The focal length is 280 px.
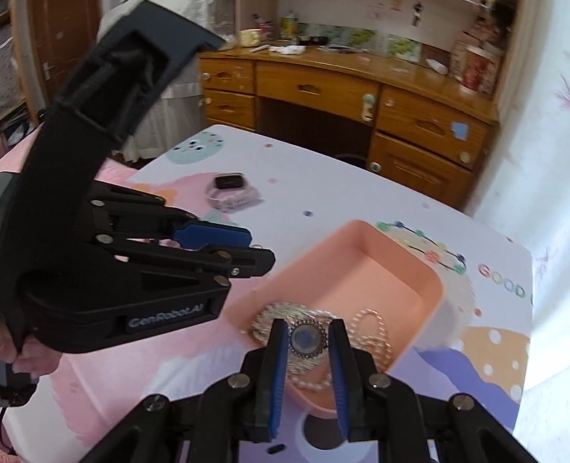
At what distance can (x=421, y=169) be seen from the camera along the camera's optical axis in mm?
780

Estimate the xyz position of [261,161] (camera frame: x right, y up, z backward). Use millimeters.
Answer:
(-40, 119, -464)

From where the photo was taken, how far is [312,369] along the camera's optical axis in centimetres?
22.3

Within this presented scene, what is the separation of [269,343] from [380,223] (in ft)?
0.971

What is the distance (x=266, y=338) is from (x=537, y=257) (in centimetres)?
40.4

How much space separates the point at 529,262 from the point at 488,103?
65.3 centimetres

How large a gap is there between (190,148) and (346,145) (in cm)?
95.7

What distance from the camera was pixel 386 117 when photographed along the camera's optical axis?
75.3 centimetres

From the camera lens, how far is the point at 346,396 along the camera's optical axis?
0.070 meters

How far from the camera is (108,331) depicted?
7.4cm

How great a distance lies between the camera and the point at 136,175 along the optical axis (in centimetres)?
45.7

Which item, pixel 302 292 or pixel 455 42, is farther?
pixel 455 42

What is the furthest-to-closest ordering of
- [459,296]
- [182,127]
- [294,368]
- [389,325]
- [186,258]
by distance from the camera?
1. [182,127]
2. [459,296]
3. [389,325]
4. [294,368]
5. [186,258]

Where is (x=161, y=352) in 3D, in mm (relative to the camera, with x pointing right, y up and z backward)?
(-126, -117, -239)

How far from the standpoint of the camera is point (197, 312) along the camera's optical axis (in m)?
0.107

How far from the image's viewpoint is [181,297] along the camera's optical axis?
9.7cm

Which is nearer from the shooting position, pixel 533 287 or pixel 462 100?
pixel 533 287

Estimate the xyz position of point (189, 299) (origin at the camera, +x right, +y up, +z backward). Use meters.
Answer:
(-0.037, -0.025, -0.101)

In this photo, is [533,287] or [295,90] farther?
[295,90]

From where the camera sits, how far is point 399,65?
33.44 inches

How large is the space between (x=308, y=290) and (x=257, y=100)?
960 mm

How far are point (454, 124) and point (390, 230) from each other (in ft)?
1.723

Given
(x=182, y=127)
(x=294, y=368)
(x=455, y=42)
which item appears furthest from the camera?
(x=182, y=127)
